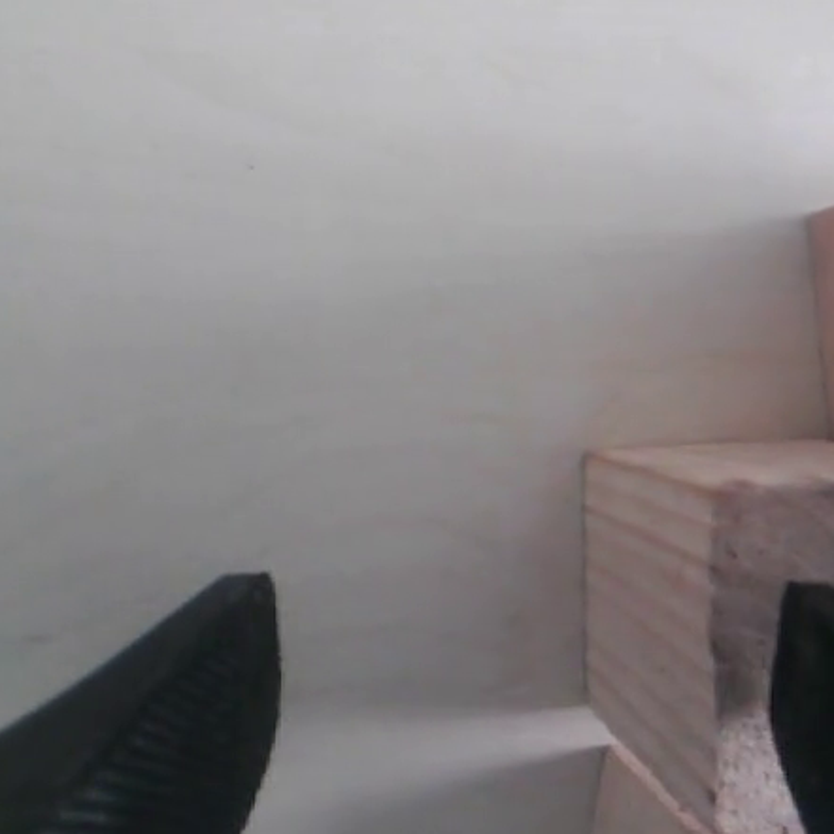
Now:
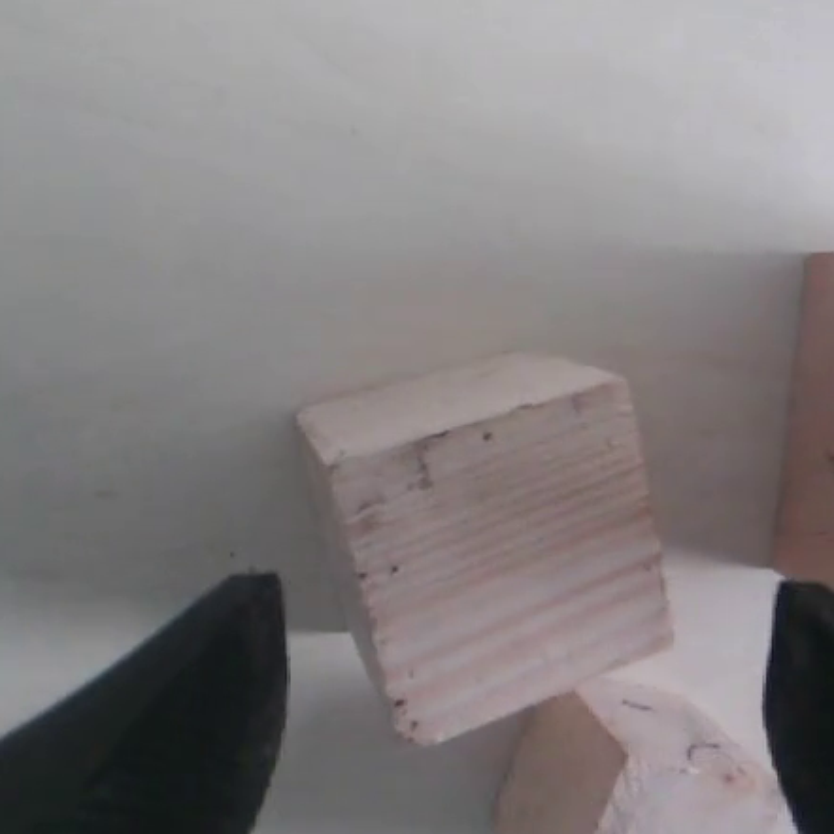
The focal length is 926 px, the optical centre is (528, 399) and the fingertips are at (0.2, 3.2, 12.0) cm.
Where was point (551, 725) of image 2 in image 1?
[617, 811]
